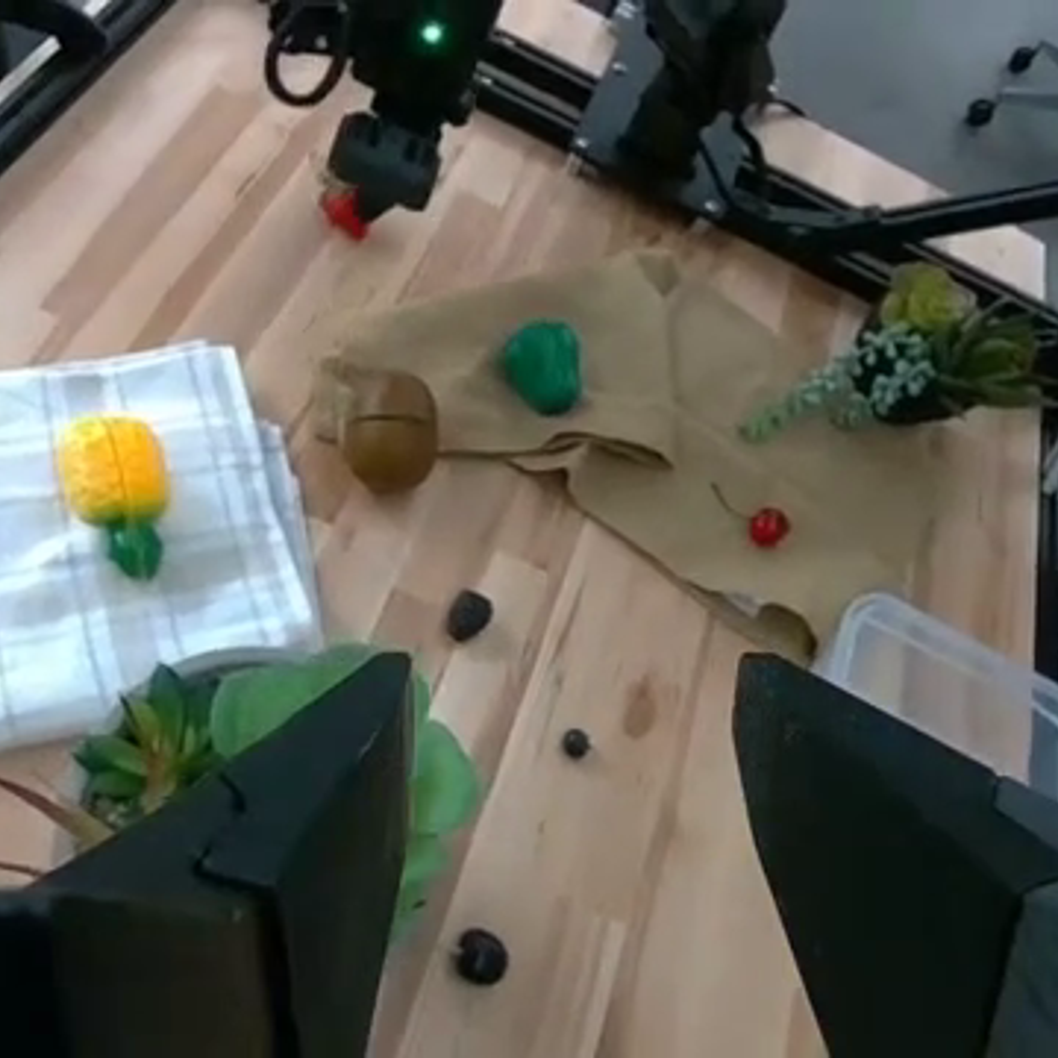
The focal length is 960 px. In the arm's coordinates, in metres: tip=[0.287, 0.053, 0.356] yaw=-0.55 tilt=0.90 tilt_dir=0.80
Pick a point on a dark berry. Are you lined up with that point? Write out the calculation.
Dark berry: at (471, 612)
Spot straight below the gripper: (303, 983)
Offset right in the picture ≈ 0.069 m
Offset up in the picture ≈ 0.182 m
Picture right, in the arm's axes = (cos(yaw), sin(yaw)) = (cos(-0.55), sin(-0.55)) = (0.853, -0.523)
Picture up, in the arm's axes = (-sin(yaw), cos(yaw)) = (0.523, 0.853)
Move = offset right × picture right + offset up × picture up = 0.069 × (0.853, -0.523) + 0.182 × (0.523, 0.853) = (0.154, 0.119) m
New position = tip + move = (0.287, 0.053) + (0.154, 0.119) = (0.441, 0.172) m
Distance to move = √(0.154² + 0.119²) = 0.195 m
Lined up (within 0.02 m)? 0.195 ≥ 0.02, so no
